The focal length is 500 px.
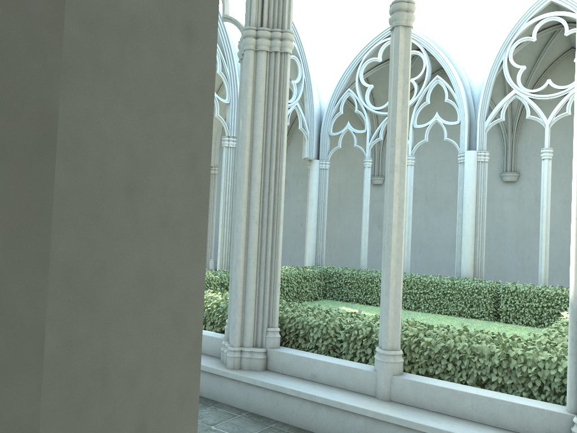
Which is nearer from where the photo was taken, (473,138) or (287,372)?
(287,372)

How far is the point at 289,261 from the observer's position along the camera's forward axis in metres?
20.8

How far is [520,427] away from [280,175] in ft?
10.6

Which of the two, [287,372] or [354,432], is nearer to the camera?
[354,432]

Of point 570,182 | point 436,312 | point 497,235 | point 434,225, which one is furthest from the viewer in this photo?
point 434,225

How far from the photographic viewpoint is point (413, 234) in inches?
698

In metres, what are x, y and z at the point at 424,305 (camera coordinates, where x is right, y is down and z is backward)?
(3.29, 2.16, -12.08)

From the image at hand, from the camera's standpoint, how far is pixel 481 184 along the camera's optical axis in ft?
40.6

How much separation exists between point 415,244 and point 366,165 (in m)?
4.80

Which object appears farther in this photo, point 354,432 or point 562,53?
point 562,53

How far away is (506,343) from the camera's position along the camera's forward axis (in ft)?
15.4

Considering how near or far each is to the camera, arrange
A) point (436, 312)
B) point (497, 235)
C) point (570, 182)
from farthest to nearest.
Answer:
point (497, 235)
point (570, 182)
point (436, 312)

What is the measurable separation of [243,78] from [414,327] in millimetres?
3219

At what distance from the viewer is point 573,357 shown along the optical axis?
3.74 meters

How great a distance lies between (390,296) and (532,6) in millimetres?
10449

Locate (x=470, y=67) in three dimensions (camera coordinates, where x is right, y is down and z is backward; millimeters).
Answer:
(4844, -3973, -13319)

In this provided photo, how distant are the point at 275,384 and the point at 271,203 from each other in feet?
6.13

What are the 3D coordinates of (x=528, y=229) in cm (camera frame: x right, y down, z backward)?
(747, 41, -1556)

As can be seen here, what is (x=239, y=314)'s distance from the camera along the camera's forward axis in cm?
538

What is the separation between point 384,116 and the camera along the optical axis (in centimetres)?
1817

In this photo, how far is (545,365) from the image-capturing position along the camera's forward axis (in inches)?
170

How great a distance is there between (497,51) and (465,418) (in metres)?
10.6

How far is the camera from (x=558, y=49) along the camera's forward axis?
581 inches
